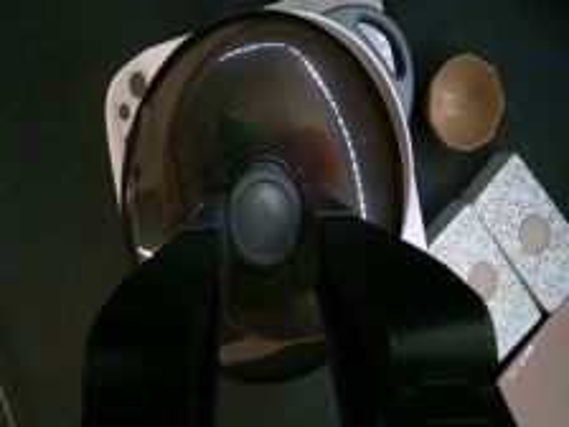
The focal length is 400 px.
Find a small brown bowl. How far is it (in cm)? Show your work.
Pixel: (463, 110)
Endpoints: (431, 90), (501, 114)
Apparent span = sqrt((501 - 431)^2 + (114 - 90)^2) = 74 px
Actual span: about 4.4 cm
Depth = focal length * actual span / apparent span = 400 * 4.4 / 74 = 23.8 cm
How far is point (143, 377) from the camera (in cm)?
7.0
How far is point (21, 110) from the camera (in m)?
0.280
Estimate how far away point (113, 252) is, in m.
0.275
